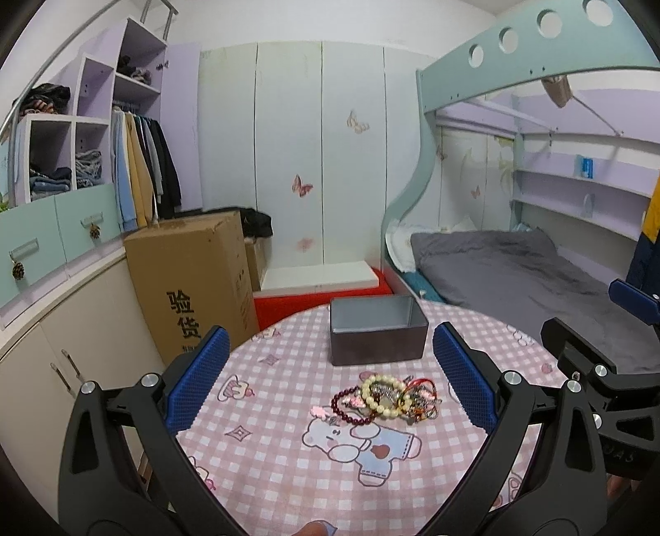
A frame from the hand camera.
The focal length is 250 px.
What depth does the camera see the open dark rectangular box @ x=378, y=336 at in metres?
Approx. 0.33 m
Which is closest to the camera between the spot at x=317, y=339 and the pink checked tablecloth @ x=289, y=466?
The pink checked tablecloth @ x=289, y=466
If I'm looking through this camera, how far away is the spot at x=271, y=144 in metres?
Approx. 1.34 m
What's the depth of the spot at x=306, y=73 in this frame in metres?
Approx. 1.22 m
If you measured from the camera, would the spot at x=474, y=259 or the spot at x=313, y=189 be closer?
The spot at x=474, y=259
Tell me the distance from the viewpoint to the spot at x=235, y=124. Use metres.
Approx. 1.27 m
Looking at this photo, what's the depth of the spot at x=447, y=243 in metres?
Approx. 1.32 m
